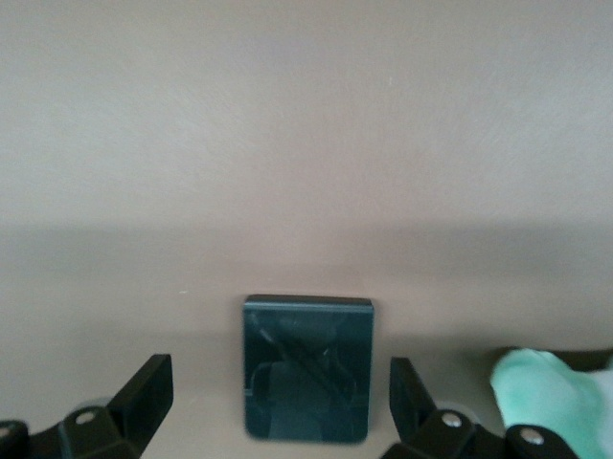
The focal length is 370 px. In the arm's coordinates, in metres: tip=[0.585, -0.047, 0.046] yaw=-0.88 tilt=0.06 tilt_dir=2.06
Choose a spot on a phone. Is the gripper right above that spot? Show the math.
Phone: at (306, 367)
Where the gripper would land: (293, 328)
Gap right in the image ≈ 0.006 m
Gap up in the image ≈ -0.024 m
Image right, in the arm's axes = (cos(yaw), sin(yaw)) = (cos(-0.88), sin(-0.88)) = (0.637, -0.771)
Image up, in the arm's axes = (-sin(yaw), cos(yaw)) = (0.771, 0.637)
Move = gap right * image right + gap up * image up = 0.006 * (0.637, -0.771) + (-0.024) * (0.771, 0.637) = (-0.015, -0.020) m
Goal = tip + move = (0.585, -0.047) + (-0.015, -0.020) = (0.570, -0.067) m
Length of the move = sqrt((-0.015)^2 + (-0.020)^2) = 0.025 m
Lined up (within 0.02 m)? 0.025 >= 0.02, so no
